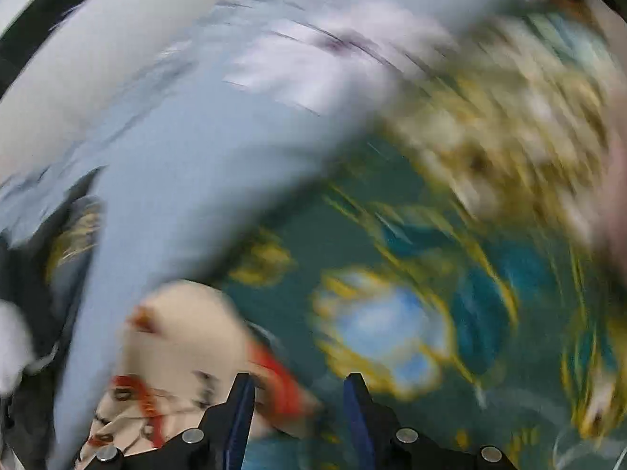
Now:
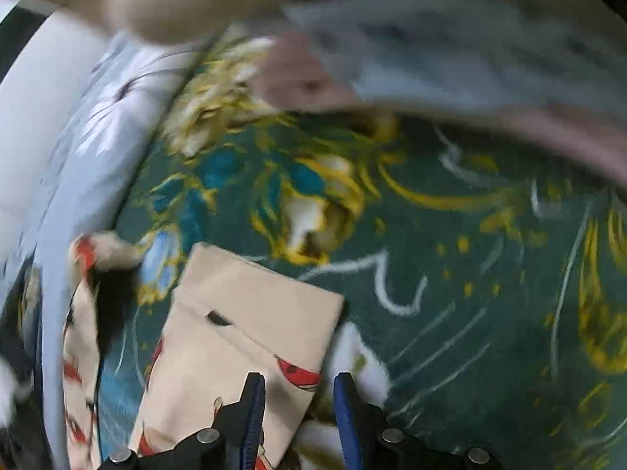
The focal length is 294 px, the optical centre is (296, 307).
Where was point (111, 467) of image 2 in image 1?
on the gripper
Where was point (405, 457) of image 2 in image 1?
on the gripper
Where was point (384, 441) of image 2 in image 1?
on the gripper
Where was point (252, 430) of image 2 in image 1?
on the gripper
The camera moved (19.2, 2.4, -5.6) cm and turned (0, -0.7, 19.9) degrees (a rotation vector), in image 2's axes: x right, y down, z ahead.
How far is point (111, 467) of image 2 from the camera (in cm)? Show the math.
Match in image 1: it moves with the camera, so can't triangulate
Estimated depth ≈ 5.8 cm
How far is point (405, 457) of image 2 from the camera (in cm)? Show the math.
Match in image 1: it moves with the camera, so can't triangulate
Estimated depth ≈ 6.4 cm
